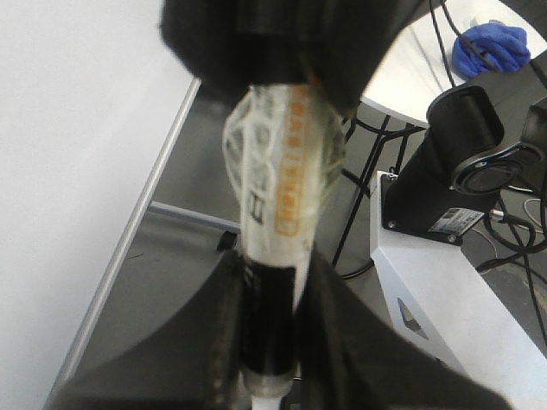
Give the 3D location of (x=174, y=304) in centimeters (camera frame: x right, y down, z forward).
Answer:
(-26.8, 26.8, 116.3)

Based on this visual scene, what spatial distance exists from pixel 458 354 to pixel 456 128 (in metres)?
0.26

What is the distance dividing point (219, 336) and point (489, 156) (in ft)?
1.13

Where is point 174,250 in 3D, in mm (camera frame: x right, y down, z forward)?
(-291, 134, 1253)

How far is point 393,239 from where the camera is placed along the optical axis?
47.6 centimetres

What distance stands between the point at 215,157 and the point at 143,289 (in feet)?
1.74

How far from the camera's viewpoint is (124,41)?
50.0 centimetres

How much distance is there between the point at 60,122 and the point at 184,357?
0.40 m

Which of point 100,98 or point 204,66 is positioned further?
point 100,98

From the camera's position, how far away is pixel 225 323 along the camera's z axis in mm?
82

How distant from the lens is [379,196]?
1.647 feet

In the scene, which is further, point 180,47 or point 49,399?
point 49,399

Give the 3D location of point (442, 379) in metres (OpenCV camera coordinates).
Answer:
(0.025, 0.026, 0.065)

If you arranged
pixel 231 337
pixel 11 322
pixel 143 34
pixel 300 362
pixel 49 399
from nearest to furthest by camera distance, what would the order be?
pixel 231 337 → pixel 300 362 → pixel 11 322 → pixel 49 399 → pixel 143 34

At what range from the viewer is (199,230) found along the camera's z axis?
130.9cm

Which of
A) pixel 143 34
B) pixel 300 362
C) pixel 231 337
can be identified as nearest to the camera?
pixel 231 337

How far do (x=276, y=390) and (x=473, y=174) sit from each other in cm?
32.8

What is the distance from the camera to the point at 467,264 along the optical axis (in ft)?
1.60

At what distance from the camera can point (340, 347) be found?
0.07 meters

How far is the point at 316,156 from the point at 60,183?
0.39 m

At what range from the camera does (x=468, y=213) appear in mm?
450

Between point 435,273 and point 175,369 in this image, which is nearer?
point 175,369

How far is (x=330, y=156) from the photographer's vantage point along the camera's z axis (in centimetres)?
8.9
